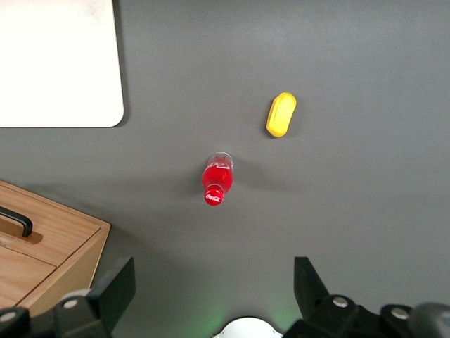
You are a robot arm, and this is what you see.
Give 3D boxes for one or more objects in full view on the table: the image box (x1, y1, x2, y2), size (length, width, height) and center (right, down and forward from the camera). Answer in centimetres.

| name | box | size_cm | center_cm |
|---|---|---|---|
| red bottle | [202, 152, 233, 206] | [4.5, 4.0, 18.2] | [-1.1, 0.6, 47.0] |

